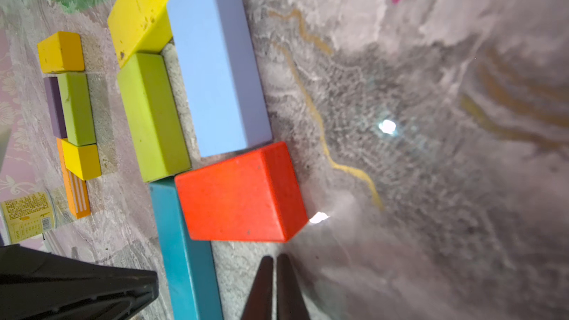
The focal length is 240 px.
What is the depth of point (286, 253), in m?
0.096
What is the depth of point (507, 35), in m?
0.049
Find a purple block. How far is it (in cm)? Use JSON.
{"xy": [51, 87], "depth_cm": 24.3}
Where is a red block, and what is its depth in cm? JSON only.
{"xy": [240, 198], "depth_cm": 8.5}
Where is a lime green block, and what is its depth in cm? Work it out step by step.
Pixel: (144, 87)
Edge pixels: (136, 53), (167, 176)
Apparent size = √((167 - 136)² + (176 - 53)²) = 127 px
True size ≈ 6.0 cm
Distance = focal length · true size / apparent size = 240 · 6.0 / 127 = 11.3 cm
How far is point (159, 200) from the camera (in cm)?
12.8
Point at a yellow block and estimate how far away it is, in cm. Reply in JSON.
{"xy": [61, 52], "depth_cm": 20.0}
